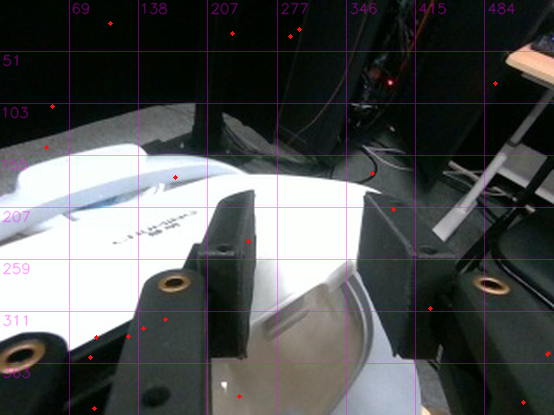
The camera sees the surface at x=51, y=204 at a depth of 0.17 metres.
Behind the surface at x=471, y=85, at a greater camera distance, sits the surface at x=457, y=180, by 0.49 metres.
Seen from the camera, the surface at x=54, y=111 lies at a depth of 1.25 metres.
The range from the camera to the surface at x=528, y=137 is 1.46 metres.
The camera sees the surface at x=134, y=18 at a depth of 1.22 metres.
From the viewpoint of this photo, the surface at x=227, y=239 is 0.08 metres away.
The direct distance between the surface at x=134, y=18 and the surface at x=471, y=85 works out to 1.19 metres.
